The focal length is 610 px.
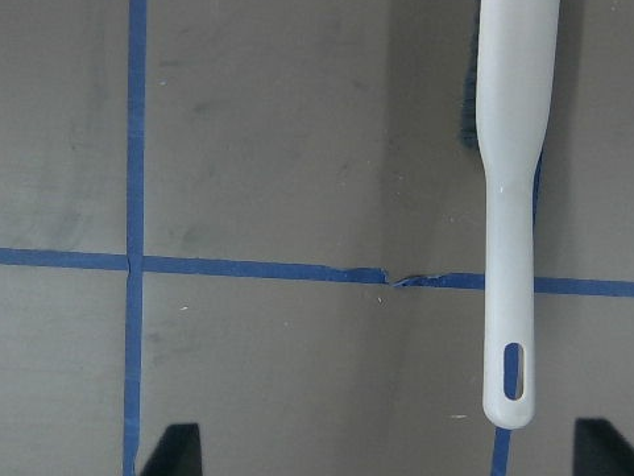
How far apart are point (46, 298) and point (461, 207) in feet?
0.86

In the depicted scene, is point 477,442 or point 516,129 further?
point 477,442

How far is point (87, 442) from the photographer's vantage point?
40.3 centimetres

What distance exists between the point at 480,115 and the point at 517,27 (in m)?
0.05

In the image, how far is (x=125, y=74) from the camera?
1.169ft

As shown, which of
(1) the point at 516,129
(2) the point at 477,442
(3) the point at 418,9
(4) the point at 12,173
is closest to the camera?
(1) the point at 516,129

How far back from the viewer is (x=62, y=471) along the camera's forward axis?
0.41m

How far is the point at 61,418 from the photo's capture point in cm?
40.1

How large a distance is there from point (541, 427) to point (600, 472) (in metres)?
0.29

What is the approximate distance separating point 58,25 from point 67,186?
0.09m

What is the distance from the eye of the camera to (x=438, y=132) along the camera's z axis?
35.9cm

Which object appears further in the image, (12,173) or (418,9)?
(12,173)

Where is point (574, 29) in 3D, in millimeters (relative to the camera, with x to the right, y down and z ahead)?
(151, -122, 345)

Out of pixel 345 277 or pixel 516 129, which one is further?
pixel 345 277

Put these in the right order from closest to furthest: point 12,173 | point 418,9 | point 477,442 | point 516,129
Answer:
point 516,129
point 418,9
point 12,173
point 477,442

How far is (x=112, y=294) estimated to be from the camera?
0.38 m

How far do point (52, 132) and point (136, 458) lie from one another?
21.2cm

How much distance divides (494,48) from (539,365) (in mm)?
206

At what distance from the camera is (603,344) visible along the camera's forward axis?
38.4 cm

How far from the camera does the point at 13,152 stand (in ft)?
1.20

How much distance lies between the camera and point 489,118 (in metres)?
0.30

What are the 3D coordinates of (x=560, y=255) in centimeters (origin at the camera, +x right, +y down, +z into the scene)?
(15.1, 1.1, 37.3)

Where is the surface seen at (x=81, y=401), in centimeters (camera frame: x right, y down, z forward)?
(-14.9, 10.3, 39.8)
